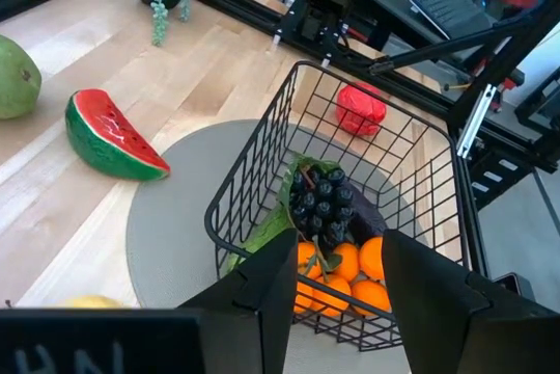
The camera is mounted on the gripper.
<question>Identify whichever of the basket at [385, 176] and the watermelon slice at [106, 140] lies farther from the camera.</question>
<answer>basket</answer>
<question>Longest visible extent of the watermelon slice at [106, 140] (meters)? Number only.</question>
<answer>0.113</answer>
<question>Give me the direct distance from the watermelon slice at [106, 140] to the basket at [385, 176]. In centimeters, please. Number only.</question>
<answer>39.4</answer>
